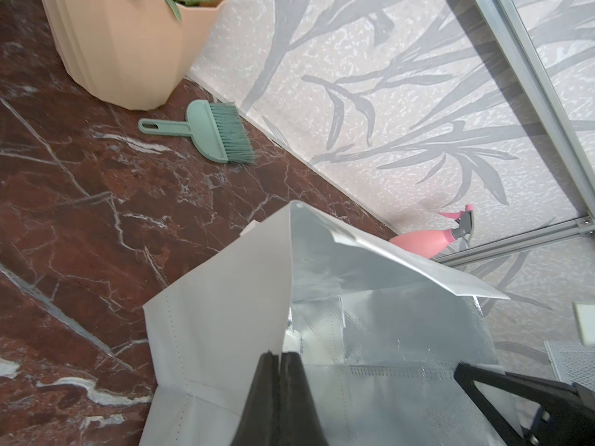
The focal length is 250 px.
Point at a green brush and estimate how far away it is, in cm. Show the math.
Location: (212, 125)
Edges: (138, 122), (247, 135)
Size in the image = √((247 - 138)² + (135 - 122)²) = 110 px
Physical size ≈ 18.8 cm
Depth = focal length × physical size / size in the image = 250 × 18.8 / 110 = 42.7 cm
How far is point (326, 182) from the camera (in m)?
0.633
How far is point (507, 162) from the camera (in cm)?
57.1
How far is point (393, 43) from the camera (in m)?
0.427
